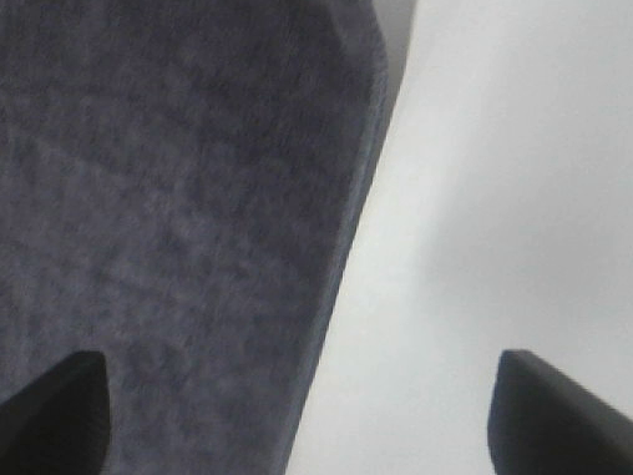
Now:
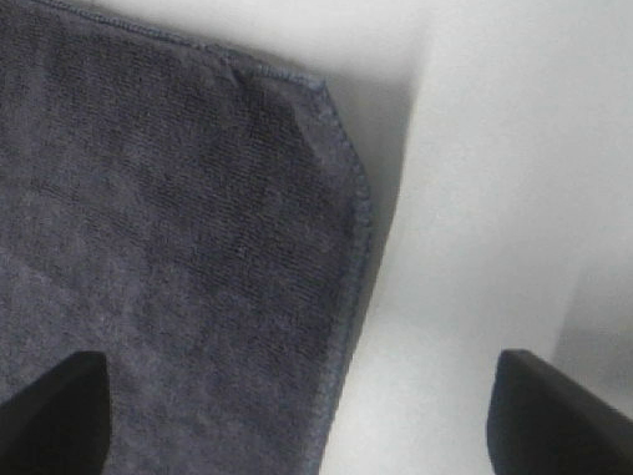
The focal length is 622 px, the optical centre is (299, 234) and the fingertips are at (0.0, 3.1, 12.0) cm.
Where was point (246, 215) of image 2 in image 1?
[284, 96]
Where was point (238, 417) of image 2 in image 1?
[275, 256]
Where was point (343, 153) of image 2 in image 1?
[369, 33]
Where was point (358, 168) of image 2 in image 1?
[379, 45]
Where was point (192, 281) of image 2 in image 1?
[238, 154]
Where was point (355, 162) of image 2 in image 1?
[378, 39]
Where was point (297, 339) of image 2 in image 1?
[324, 188]
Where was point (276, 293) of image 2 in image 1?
[308, 155]
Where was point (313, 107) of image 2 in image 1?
out of view
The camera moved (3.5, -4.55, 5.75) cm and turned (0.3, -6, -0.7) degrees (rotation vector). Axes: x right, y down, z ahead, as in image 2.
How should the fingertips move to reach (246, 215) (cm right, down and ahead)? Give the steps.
Same point in image 1: (284, 96)
Lens distortion: small
With the camera's turn undone = (284, 96) rotated by (-0.3, 6, 0.7) degrees = (351, 99)
Parallax in y = 99 − 215 = -116 px
Pixels from centre = 99 − 234 = -135 px
Depth = (focal length × move down − pixels from centre × move ahead) ÷ parallax = (622 × (-4.55) − (-135) × 5.75) ÷ (-116) = (-2830.1 − (-776.25)) ÷ (-116) = -2053.85 ÷ (-116) = 17.7 cm
Right of the camera = (x − centre x) × depth ÷ focal length = (246 − 299) × 17.7 ÷ 622 = -1.5 cm
Down from the camera = (y − centre y) × depth ÷ focal length = (215 − 234) × 17.7 ÷ 622 = -0.5 cm
From the fingertips = (right, down, depth) − fingertips = (-1.5, -0.5, 17.7) − (0.0, 3.1, 12.0) = (-1.5, -3.6, 5.7) cm
Between the fingers? no
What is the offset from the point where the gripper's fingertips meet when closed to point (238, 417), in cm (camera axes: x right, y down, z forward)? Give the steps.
Same point in image 1: (275, 256)
Lens distortion: small
With the camera's turn undone = (275, 256) rotated by (-0.3, 6, 0.7) degrees = (340, 259)
Parallax in y = 259 − 417 = -158 px
Pixels from centre = 259 − 234 = 25 px
Depth = (focal length × move down − pixels from centre × move ahead) ÷ parallax = (622 × (-4.55) − 25 × 5.75) ÷ (-158) = (-2830.1 − 143.75) ÷ (-158) = -2973.85 ÷ (-158) = 18.8 cm
Right of the camera = (x − centre x) × depth ÷ focal length = (238 − 299) × 18.8 ÷ 622 = -1.8 cm
Down from the camera = (y − centre y) × depth ÷ focal length = (417 − 234) × 18.8 ÷ 622 = 5.5 cm
From the fingertips = (right, down, depth) − fingertips = (-1.8, 5.5, 18.8) − (0.0, 3.1, 12.0) = (-1.8, 2.4, 6.8) cm
Between the fingers? no
